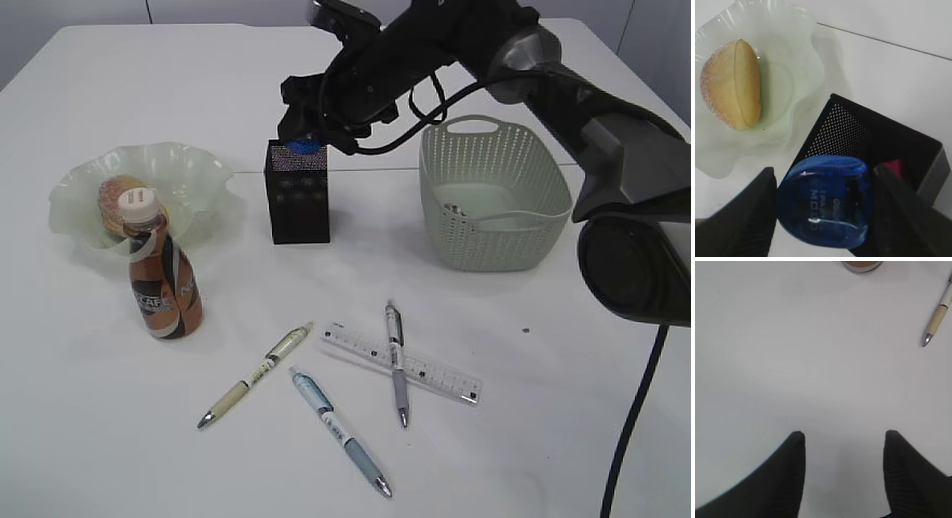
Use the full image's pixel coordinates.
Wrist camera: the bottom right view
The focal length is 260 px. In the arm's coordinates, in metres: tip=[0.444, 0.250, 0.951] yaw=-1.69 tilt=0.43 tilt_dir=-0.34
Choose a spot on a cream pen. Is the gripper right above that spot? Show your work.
Cream pen: at (945, 300)
Spot straight below the gripper: (825, 416)
Offset right in the picture ~ 0.143 m
Offset up in the picture ~ 0.140 m
Picture right, in the arm's axes = (cos(yaw), sin(yaw)) = (cos(-1.69), sin(-1.69)) = (-0.119, -0.993)
Picture up, in the arm's axes = (-sin(yaw), cos(yaw)) = (0.993, -0.119)
Move = offset right * picture right + offset up * picture up = 0.143 * (-0.119, -0.993) + 0.140 * (0.993, -0.119) = (0.122, -0.159) m
Goal = tip + move = (0.444, 0.250) + (0.122, -0.159) = (0.566, 0.091) m
Distance to move = sqrt(0.122**2 + (-0.159)**2) = 0.200 m
Lined up (within 0.02 m)? 0.200 >= 0.02, so no
